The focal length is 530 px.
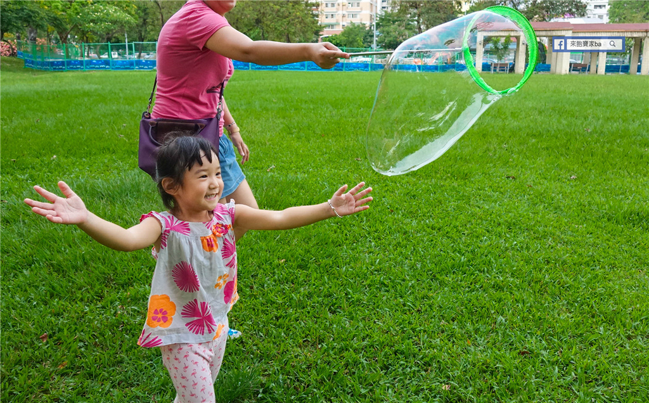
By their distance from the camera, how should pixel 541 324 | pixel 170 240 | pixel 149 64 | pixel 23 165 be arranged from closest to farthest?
1. pixel 170 240
2. pixel 541 324
3. pixel 23 165
4. pixel 149 64

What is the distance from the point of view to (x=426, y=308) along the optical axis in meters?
3.22

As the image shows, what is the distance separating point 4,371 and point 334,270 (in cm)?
200

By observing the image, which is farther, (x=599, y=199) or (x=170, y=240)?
(x=599, y=199)

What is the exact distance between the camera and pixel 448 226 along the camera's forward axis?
14.5 feet

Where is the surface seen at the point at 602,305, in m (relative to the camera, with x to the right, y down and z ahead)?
(1.67, 0.63, 3.21)

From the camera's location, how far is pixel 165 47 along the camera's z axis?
2.28 metres

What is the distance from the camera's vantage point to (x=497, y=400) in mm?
2512

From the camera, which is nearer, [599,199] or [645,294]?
[645,294]

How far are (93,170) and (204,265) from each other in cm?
451

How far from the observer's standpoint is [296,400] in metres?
2.53

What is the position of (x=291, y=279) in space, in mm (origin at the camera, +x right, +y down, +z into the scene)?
(-219, 522, 3584)

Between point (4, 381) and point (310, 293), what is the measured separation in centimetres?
171

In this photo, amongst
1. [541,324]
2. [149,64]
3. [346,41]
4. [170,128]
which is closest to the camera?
[170,128]

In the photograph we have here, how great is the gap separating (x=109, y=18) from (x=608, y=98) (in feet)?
115

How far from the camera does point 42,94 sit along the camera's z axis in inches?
516

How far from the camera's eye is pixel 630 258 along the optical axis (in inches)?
152

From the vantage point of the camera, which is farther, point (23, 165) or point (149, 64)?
point (149, 64)

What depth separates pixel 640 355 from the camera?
277 cm

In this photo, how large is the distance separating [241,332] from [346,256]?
1143 millimetres

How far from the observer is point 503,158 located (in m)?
6.50

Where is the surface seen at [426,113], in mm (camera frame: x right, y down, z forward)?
(486, -416, 2529)

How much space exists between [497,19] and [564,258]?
2.18 metres
